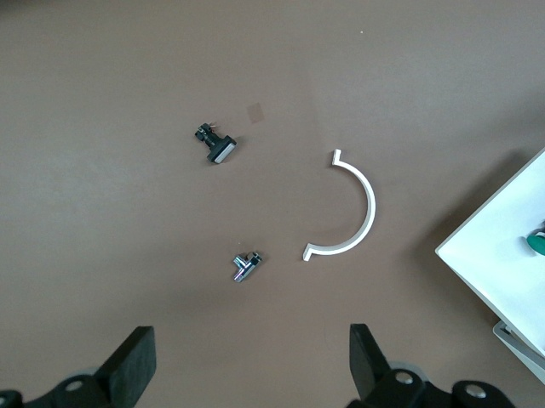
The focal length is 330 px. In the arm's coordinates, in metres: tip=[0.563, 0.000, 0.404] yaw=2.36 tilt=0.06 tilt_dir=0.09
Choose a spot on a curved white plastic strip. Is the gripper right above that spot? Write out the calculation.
Curved white plastic strip: pixel (318, 250)
Where the gripper would land: (278, 212)
Gap right in the picture: about 0.068 m
Gap up in the picture: about -0.064 m
Picture right, in the arm's axes = (cos(yaw), sin(yaw)) = (cos(2.36), sin(2.36)) = (-0.710, 0.704)
Picture up, in the arm's axes = (-sin(yaw), cos(yaw)) = (-0.704, -0.710)
Move = gap right * picture right + gap up * picture up = 0.068 * (-0.710, 0.704) + (-0.064) * (-0.704, -0.710) = (-0.003, 0.093) m
Goal = tip + move = (0.563, 0.000) + (-0.003, 0.093) = (0.560, 0.093) m
Distance to move = sqrt((-0.003)^2 + 0.093^2) = 0.093 m
Lined up (within 0.02 m)? 0.093 >= 0.02, so no
